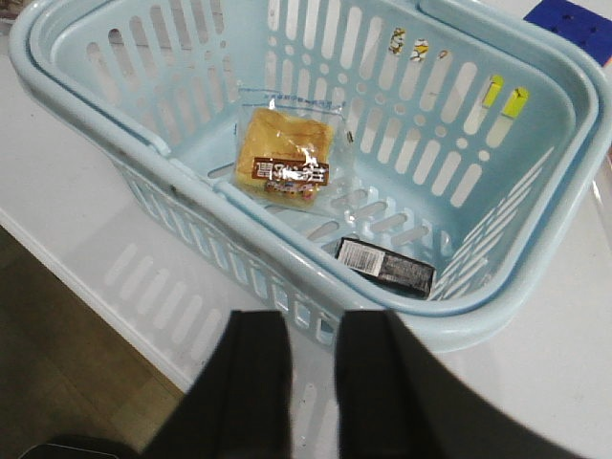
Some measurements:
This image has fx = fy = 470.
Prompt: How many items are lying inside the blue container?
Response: There are two items inside it.

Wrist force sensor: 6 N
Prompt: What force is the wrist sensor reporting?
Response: 6 N

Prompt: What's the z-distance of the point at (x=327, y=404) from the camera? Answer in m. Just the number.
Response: 0.349

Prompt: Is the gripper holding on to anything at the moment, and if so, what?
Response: Nothing

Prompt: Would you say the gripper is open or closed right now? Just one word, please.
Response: Open

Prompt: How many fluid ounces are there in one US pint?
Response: 16 fluid ounces

